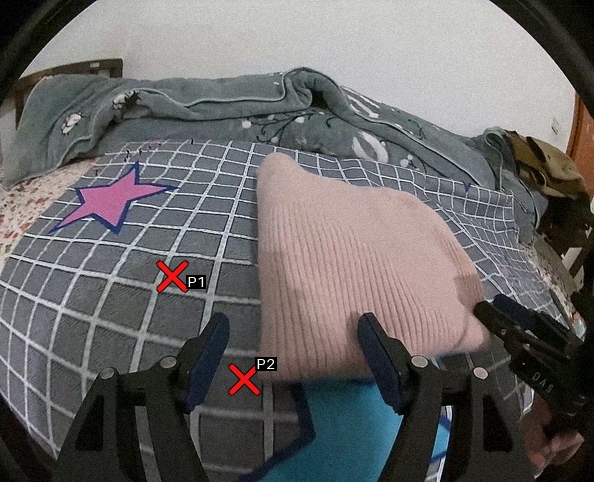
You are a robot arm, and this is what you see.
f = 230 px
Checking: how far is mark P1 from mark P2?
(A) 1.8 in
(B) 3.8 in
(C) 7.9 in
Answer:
B
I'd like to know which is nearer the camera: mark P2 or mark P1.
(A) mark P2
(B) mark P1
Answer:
A
